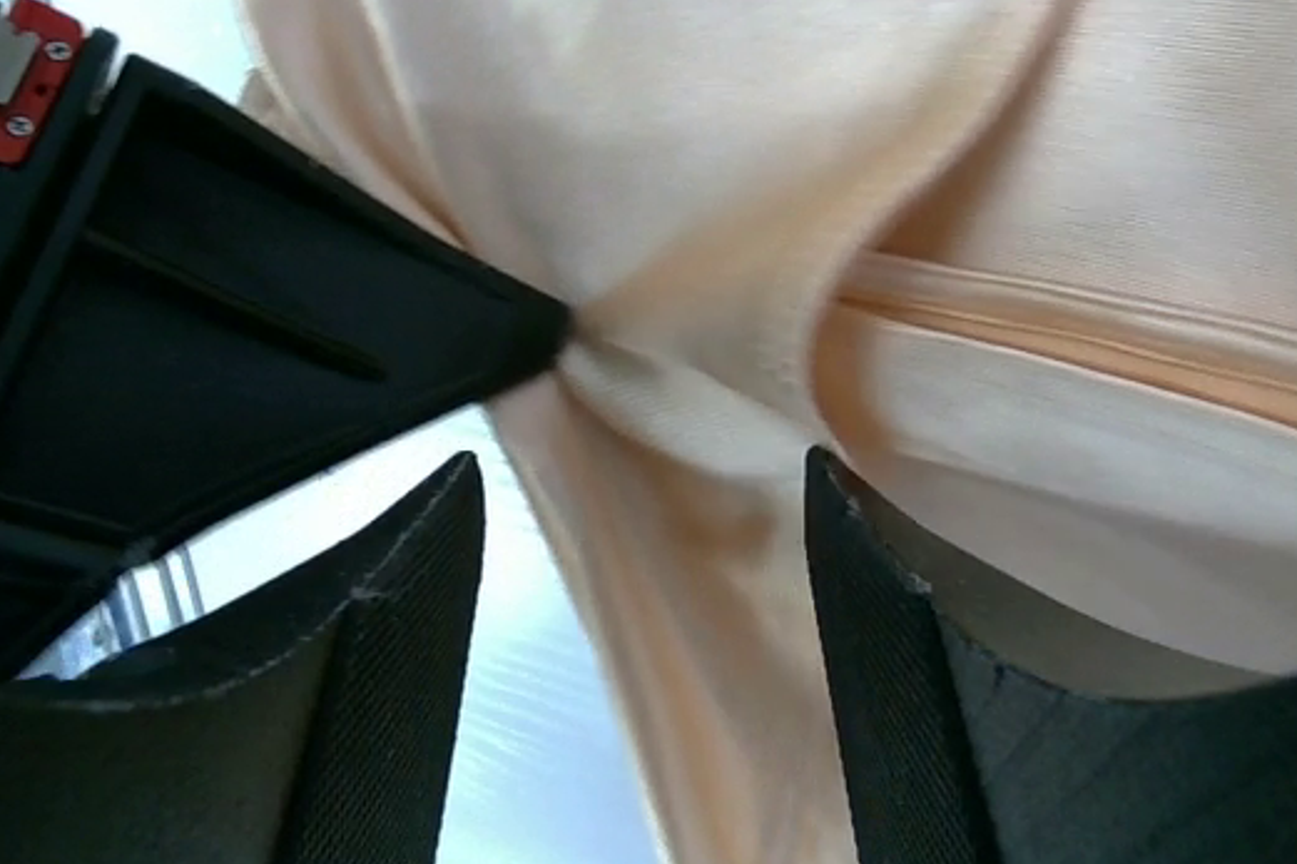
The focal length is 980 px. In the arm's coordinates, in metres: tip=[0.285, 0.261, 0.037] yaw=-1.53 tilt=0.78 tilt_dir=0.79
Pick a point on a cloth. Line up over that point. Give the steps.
Cloth: pixel (959, 115)
Spot straight below the gripper: (707, 434)
Offset right in the picture ≈ 0.038 m
Offset up in the picture ≈ 0.054 m
Picture right, in the arm's axes = (cos(yaw), sin(yaw)) = (cos(-1.53), sin(-1.53)) = (0.041, -0.999)
Picture up, in the arm's axes = (-sin(yaw), cos(yaw)) = (0.999, 0.041)
Move = offset right × picture right + offset up × picture up = 0.038 × (0.041, -0.999) + 0.054 × (0.999, 0.041) = (0.056, -0.036) m
New position = tip + move = (0.285, 0.261) + (0.056, -0.036) = (0.341, 0.225) m
Length of the move = √(0.056² + (-0.036)²) = 0.067 m
Already lined up (within 0.02 m)? 0.067 ≥ 0.02, so no
